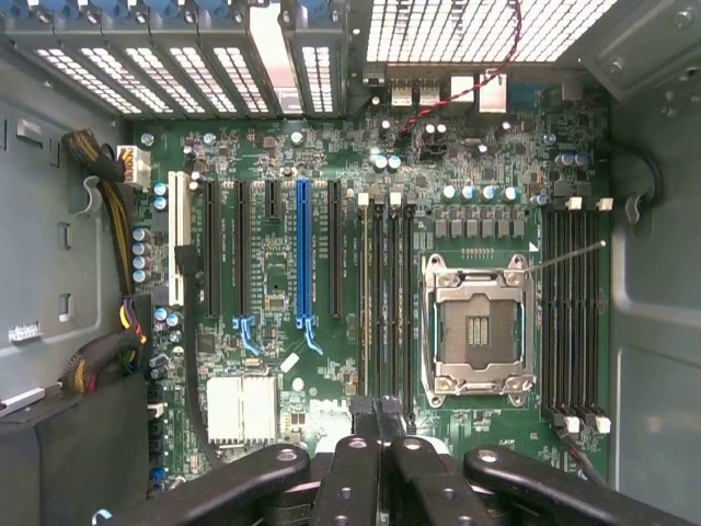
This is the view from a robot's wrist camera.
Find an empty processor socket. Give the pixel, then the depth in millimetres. (479, 329), 290 millimeters
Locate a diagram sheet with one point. I can't tell, because I don't see any diagram sheet.
